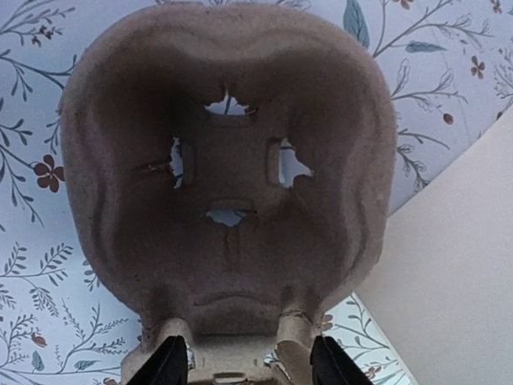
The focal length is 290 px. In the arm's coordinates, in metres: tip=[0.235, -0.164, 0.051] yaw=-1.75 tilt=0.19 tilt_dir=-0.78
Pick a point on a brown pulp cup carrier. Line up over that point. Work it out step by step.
Brown pulp cup carrier: at (230, 162)
Where the gripper would land: (247, 330)
Gap right in the image ≈ -0.003 m
Gap up in the image ≈ 0.057 m
Image right, in the arm's axes = (cos(yaw), sin(yaw)) = (cos(-1.75), sin(-1.75)) = (-0.178, -0.984)
Image up, in the arm's axes = (-sin(yaw), cos(yaw)) = (0.984, -0.178)
Move = gap right · image right + gap up · image up = -0.003 · (-0.178, -0.984) + 0.057 · (0.984, -0.178) = (0.057, -0.007) m
Goal = tip + move = (0.235, -0.164) + (0.057, -0.007) = (0.292, -0.171) m
Length of the move = √(0.057² + (-0.007)²) = 0.057 m
Lined up before the move (within 0.02 m)? 0.057 ≥ 0.02, so no
